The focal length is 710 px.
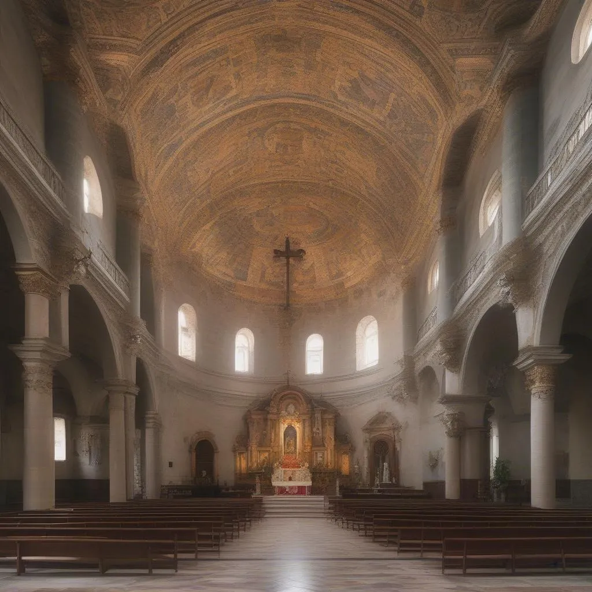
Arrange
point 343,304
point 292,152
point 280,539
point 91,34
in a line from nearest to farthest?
point 280,539, point 91,34, point 292,152, point 343,304

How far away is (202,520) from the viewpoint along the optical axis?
50.1 feet

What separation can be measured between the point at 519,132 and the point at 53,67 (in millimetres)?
13782

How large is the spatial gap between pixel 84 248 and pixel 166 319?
17.4 meters

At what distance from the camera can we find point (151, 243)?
32875mm

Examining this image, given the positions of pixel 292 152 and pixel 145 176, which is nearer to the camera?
pixel 145 176

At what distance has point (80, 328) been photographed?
1025 inches

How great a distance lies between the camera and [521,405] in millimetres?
29125

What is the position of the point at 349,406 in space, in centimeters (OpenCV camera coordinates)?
(320, 662, 4244)

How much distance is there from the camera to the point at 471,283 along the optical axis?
25.0 meters

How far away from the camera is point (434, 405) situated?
33.5 metres

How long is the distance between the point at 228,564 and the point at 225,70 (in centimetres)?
2085

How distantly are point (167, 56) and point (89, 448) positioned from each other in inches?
699

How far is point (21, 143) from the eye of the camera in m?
17.0

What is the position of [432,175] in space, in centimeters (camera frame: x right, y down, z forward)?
(569, -503, 2966)

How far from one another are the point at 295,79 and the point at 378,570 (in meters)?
23.3

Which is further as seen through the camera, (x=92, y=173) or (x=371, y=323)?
(x=371, y=323)

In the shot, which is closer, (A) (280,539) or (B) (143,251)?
(A) (280,539)

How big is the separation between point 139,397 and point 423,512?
64.5 feet

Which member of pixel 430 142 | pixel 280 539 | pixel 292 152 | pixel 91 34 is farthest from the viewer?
pixel 292 152

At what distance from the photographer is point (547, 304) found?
704 inches

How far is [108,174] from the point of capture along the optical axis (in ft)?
89.5

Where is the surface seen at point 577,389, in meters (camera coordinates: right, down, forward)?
(10.33, 3.45, 26.08)
